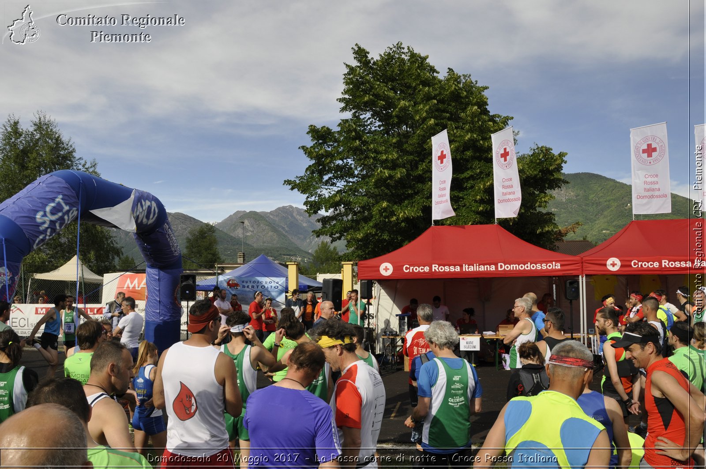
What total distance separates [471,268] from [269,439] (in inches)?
425

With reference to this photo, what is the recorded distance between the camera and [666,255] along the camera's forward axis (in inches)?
478

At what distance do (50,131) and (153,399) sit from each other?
125 feet

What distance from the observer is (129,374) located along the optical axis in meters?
3.40

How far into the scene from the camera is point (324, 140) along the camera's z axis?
1048 inches

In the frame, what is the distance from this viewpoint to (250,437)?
2779 millimetres

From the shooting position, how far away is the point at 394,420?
313 inches

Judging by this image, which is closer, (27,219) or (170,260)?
(27,219)

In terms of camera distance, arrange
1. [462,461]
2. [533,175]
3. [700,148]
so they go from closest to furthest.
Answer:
[462,461]
[700,148]
[533,175]

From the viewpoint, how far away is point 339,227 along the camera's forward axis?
2483cm

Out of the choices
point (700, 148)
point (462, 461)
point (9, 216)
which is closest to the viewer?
point (462, 461)

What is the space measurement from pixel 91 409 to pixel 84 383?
2.79 m

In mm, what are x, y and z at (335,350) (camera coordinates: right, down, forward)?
(-119, 794, 3424)

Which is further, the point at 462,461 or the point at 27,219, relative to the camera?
the point at 27,219

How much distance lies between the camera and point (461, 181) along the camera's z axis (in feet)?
79.8

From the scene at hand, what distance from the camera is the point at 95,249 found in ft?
120

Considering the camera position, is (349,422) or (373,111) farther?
(373,111)

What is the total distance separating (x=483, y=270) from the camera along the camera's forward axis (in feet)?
42.2

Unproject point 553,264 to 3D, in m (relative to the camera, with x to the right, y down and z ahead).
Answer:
(4.99, 0.76, 12.53)

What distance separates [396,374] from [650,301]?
669cm

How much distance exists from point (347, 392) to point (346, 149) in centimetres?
2240

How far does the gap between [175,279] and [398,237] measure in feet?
43.8

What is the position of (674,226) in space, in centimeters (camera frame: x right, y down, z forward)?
(838, -20, 1309)
